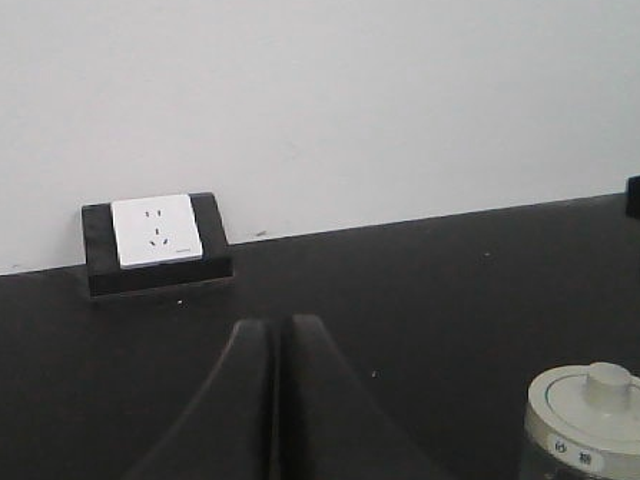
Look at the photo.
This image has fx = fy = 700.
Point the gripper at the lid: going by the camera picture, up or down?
Down.

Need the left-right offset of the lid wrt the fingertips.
Right: 0.173 m.

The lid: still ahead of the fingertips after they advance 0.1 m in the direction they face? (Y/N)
Y.

